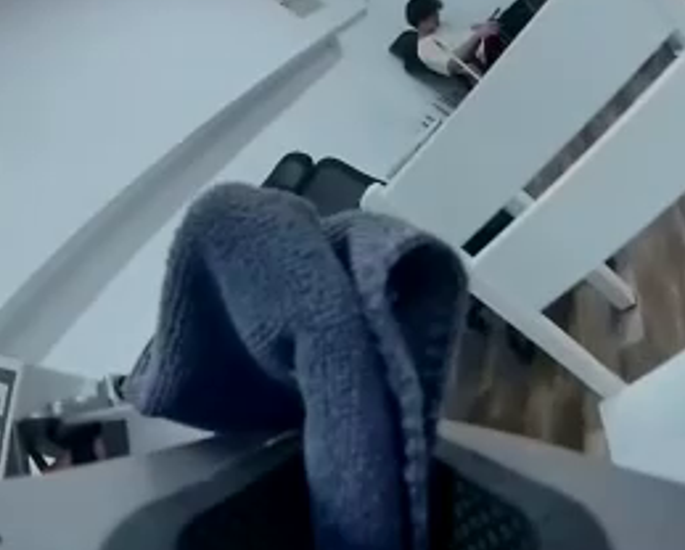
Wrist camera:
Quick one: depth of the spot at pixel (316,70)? Around 227 centimetres.
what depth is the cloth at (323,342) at 7 centimetres.
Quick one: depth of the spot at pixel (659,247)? The camera is 95 centimetres from the spot at pixel (659,247).
